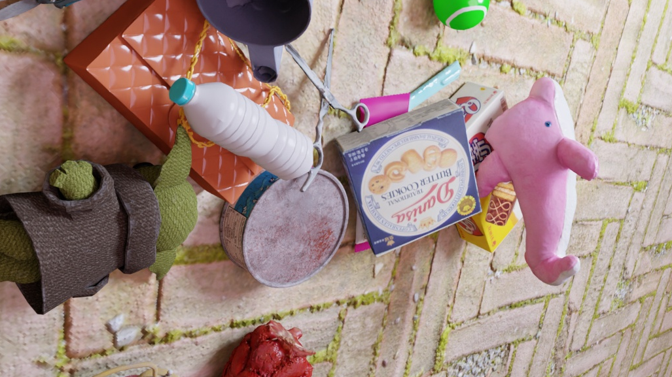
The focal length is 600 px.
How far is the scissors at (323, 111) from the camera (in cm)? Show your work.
Edge pixels: (289, 43), (304, 191)
Actual size parallel to the image plane ≈ 15.0 cm
Apparent size = √((304 − 289)² + (191 − 43)²) = 149 px
Depth = focal length × actual size ÷ apparent size = 600 × 15.0 ÷ 149 = 60.4 cm
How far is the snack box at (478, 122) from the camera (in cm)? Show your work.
Edge pixels: (482, 85), (490, 252)
Actual size parallel to the image plane ≈ 23.4 cm
Apparent size = √((490 − 482)² + (252 − 85)²) = 167 px
Depth = focal length × actual size ÷ apparent size = 600 × 23.4 ÷ 167 = 84.1 cm
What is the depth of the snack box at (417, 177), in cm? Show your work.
Edge pixels: (354, 197), (471, 156)
Actual size parallel to the image plane ≈ 14.4 cm
Apparent size = √((471 − 354)² + (197 − 156)²) = 124 px
Depth = focal length × actual size ÷ apparent size = 600 × 14.4 ÷ 124 = 69.7 cm
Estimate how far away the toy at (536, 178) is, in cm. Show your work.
Edge pixels: (544, 77), (546, 283)
Actual size parallel to the image plane ≈ 26.3 cm
Apparent size = √((546 − 544)² + (283 − 77)²) = 206 px
Depth = focal length × actual size ÷ apparent size = 600 × 26.3 ÷ 206 = 76.6 cm
